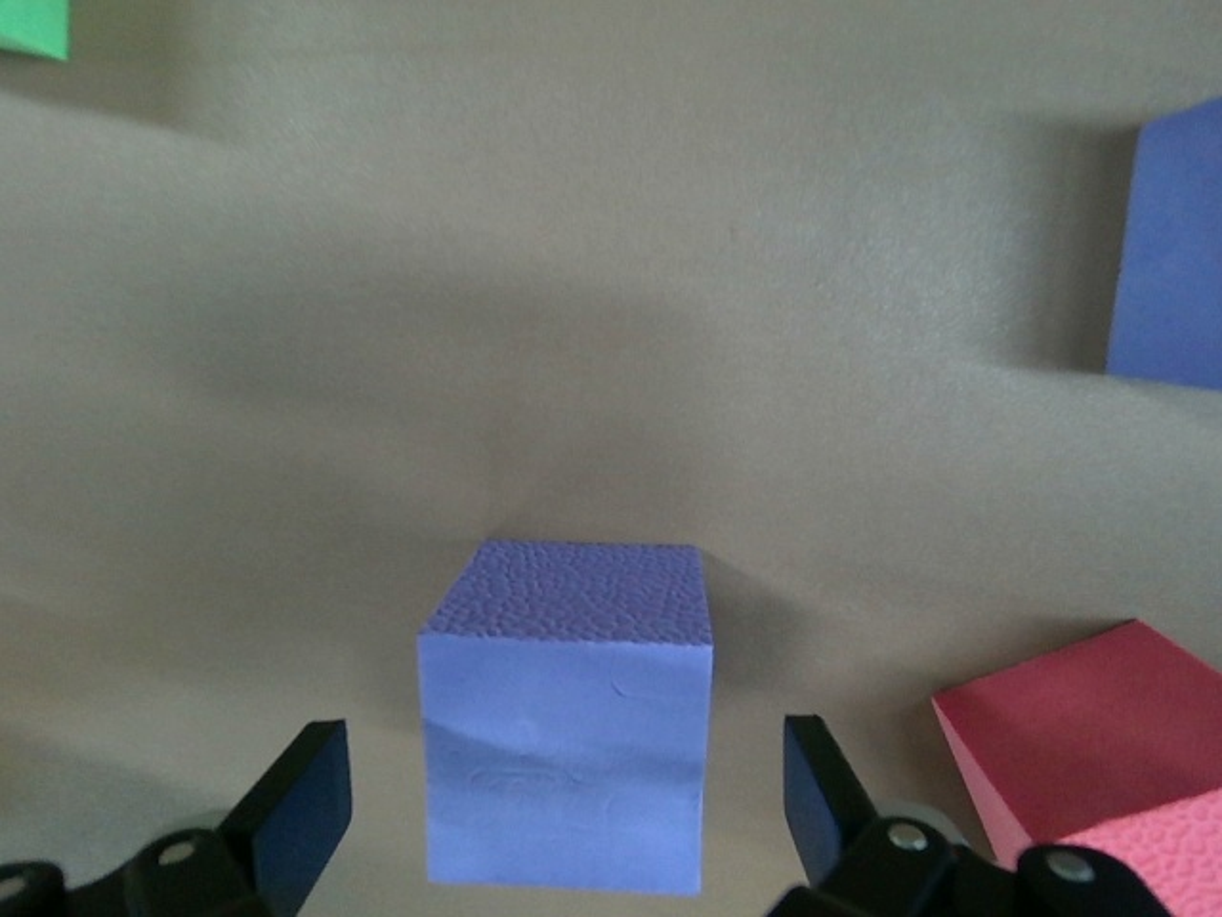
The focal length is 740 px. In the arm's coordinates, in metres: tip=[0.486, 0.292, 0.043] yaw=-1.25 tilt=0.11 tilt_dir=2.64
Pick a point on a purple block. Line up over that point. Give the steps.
Purple block: pixel (566, 736)
Where the gripper would land: (567, 730)
Gap right in the image ≈ 0.002 m
Gap up in the image ≈ 0.010 m
Image right, in the arm's axes = (cos(yaw), sin(yaw)) = (cos(-1.25), sin(-1.25)) = (0.315, -0.949)
Image up, in the arm's axes = (-sin(yaw), cos(yaw)) = (0.949, 0.315)
Move = gap right × image right + gap up × image up = 0.002 × (0.315, -0.949) + 0.010 × (0.949, 0.315) = (0.010, 0.001) m
New position = tip + move = (0.486, 0.292) + (0.010, 0.001) = (0.496, 0.293) m
Length of the move = √(0.010² + 0.001²) = 0.010 m
Already lined up (within 0.02 m)? 0.010 < 0.02, so yes
